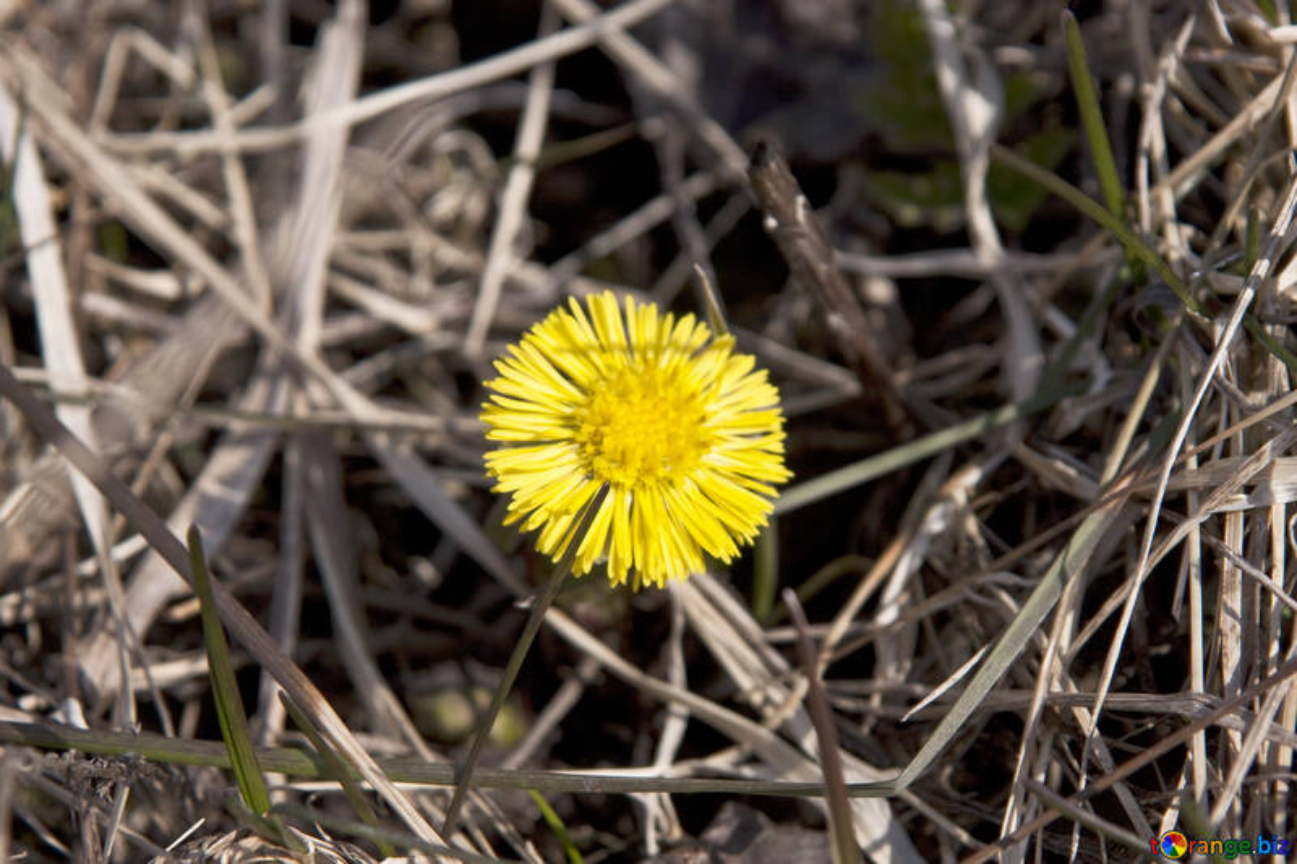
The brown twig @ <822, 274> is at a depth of 12.4cm.
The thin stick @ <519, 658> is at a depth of 9.6cm.
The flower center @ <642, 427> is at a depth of 10.8cm.
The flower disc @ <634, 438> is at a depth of 10.7cm.
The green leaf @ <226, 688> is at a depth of 9.6cm.
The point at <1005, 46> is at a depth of 15.5cm.
